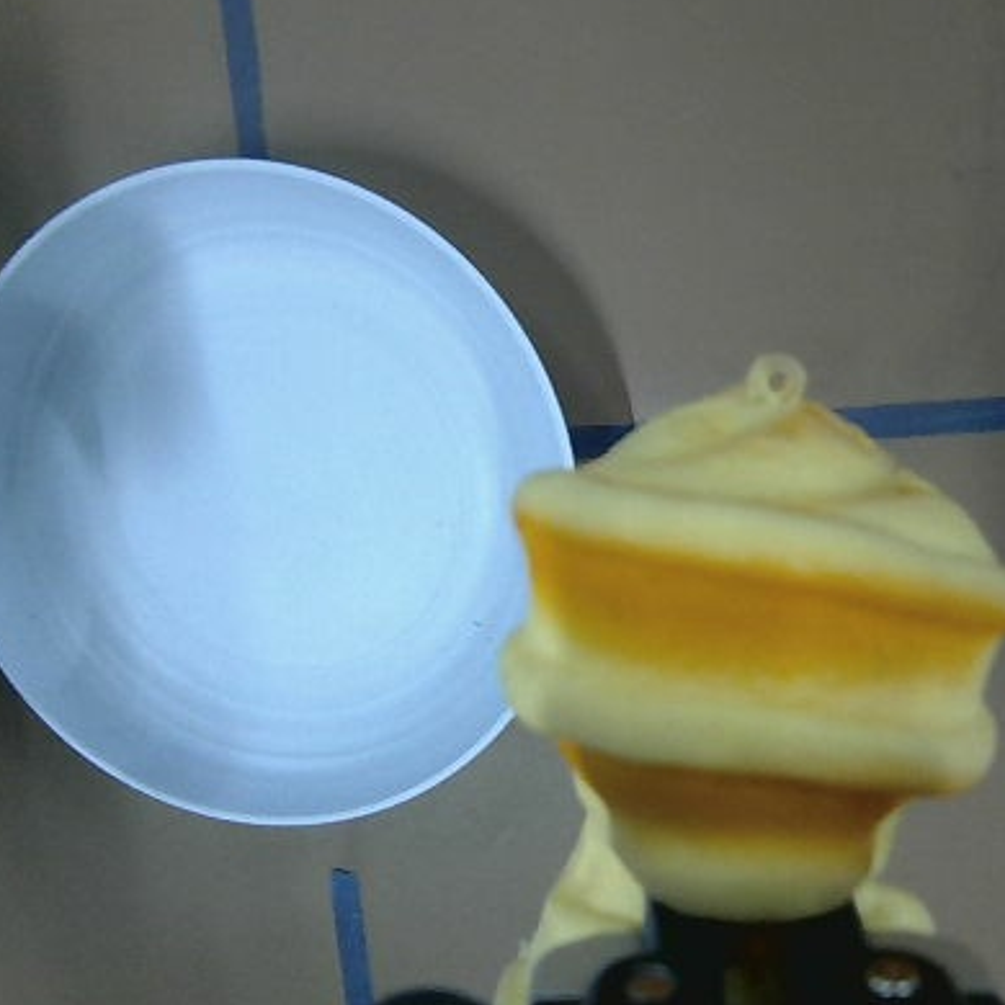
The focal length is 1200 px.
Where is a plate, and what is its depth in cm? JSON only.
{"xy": [248, 416], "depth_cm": 37.6}
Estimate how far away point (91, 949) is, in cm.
41.7
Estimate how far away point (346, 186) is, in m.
0.336
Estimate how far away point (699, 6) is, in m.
0.341
